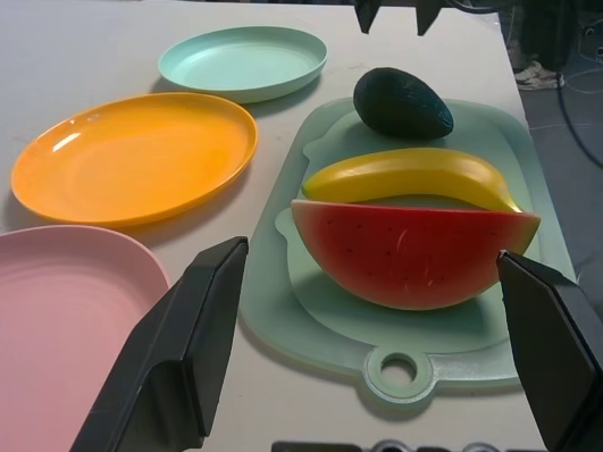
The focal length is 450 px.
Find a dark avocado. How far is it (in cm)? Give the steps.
Position in the image: (396, 105)
Opposite edges: (354, 100), (445, 106)
Size in the image = √((445 − 354)² + (106 − 100)²) = 91 px
Real size ≈ 7.7 cm
Depth = focal length × real size / size in the image = 450 × 7.7 / 91 = 38.1 cm
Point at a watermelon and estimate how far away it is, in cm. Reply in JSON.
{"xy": [411, 258], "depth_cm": 23.5}
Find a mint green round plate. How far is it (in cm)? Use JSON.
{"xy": [240, 64], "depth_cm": 54.2}
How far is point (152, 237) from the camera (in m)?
0.320
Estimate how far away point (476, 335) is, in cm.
24.2
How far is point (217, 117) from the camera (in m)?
0.430
